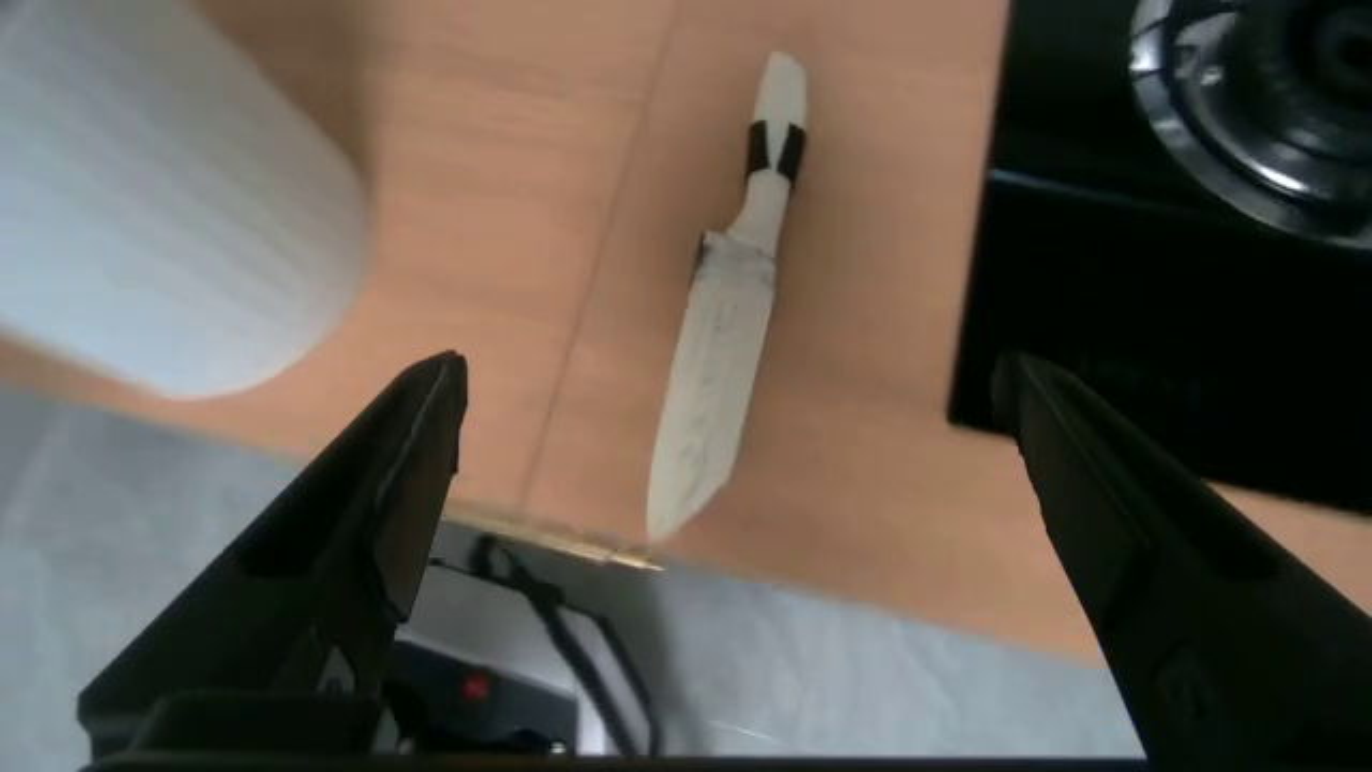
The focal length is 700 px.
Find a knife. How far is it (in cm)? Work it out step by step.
Position in the image: (719, 352)
Edge pixels: (692, 292), (771, 311)
Size in the image = sqrt((771 - 692)**2 + (311 - 292)**2) = 81 px
Real size ~ 4.3 cm
Distance = focal length * real size / size in the image = 700 * 4.3 / 81 = 37.2 cm
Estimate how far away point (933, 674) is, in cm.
105.6
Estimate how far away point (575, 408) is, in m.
0.371
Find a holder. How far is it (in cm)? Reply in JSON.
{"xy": [148, 236], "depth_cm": 26.4}
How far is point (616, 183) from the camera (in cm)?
40.4
